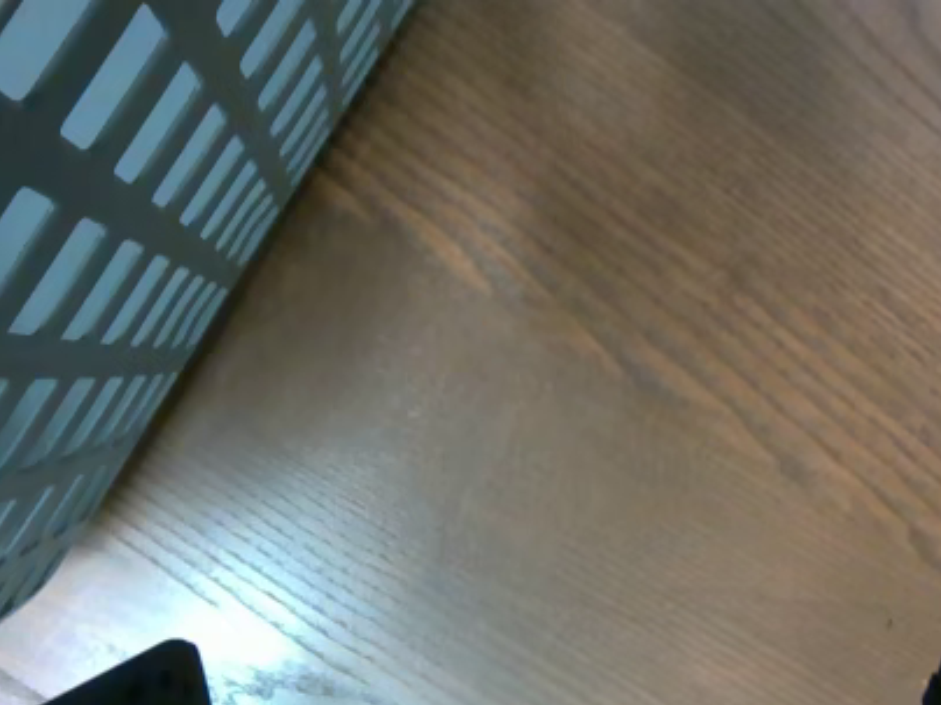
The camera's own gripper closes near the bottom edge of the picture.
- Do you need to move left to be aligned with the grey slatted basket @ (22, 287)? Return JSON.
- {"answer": true}
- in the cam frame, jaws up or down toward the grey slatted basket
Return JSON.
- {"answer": "up"}
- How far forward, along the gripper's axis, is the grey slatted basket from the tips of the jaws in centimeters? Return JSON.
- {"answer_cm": 6.9}
